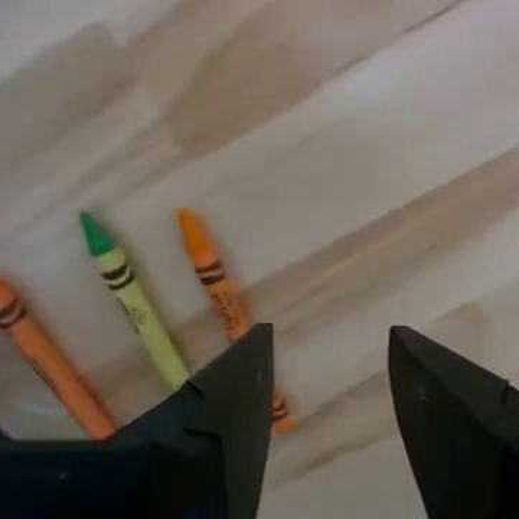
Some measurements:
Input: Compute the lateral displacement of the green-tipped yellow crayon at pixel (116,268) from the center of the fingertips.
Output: left: 6.4 cm
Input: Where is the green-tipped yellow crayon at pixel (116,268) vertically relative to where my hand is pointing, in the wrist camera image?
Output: up: 0.5 cm
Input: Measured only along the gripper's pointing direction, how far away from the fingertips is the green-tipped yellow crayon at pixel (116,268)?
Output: 3.8 cm
